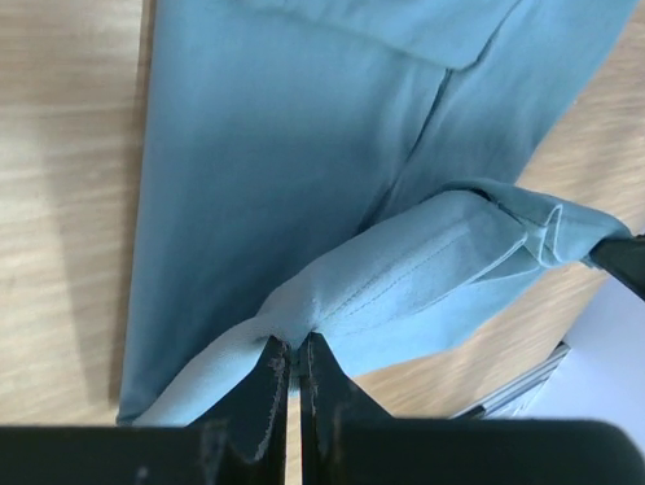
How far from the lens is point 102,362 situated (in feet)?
0.73

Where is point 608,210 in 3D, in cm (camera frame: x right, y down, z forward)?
(27.9, -3.1, 50.3)

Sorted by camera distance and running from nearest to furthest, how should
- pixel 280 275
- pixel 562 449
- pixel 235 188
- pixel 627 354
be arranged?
pixel 562 449
pixel 235 188
pixel 280 275
pixel 627 354

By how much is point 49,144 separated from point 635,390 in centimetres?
81.5

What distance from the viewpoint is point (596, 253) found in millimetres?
285

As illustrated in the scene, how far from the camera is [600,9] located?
27.3 cm

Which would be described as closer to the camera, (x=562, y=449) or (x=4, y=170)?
(x=562, y=449)

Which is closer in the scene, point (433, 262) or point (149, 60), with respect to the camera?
point (149, 60)

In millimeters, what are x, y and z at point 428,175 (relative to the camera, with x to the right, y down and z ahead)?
(55, -35, 269)

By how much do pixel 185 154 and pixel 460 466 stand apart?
16.5 cm

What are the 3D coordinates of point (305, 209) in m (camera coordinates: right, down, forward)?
(-0.008, -0.015, 0.232)

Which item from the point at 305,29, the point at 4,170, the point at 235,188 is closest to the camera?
the point at 4,170

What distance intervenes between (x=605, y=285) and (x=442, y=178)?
553 millimetres

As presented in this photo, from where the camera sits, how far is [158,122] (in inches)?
6.59

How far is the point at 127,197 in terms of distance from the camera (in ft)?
0.60

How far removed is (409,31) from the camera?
0.677 feet

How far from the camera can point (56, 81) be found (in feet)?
0.48

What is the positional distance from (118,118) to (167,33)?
0.102ft

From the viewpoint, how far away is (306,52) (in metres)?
0.19

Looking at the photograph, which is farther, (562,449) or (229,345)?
(229,345)

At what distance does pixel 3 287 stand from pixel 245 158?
0.10 m

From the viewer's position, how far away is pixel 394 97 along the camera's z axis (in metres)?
0.23

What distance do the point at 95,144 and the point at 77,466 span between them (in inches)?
5.96
